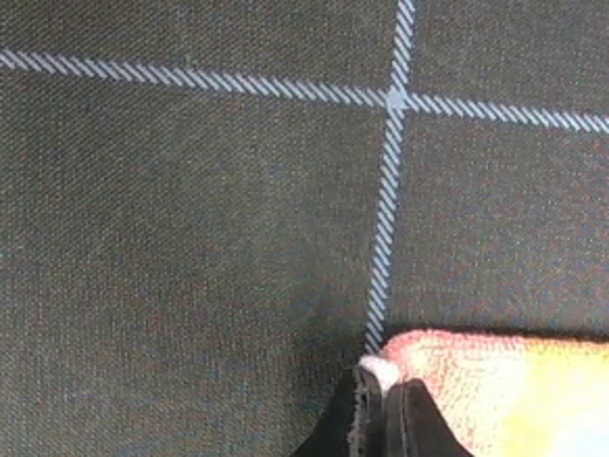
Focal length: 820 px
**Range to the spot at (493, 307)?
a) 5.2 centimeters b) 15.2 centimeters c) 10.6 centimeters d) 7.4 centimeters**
b)

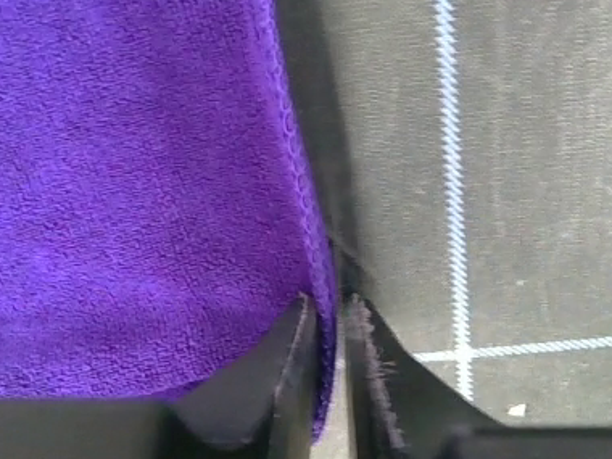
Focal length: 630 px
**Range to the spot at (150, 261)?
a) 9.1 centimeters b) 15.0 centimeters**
b)

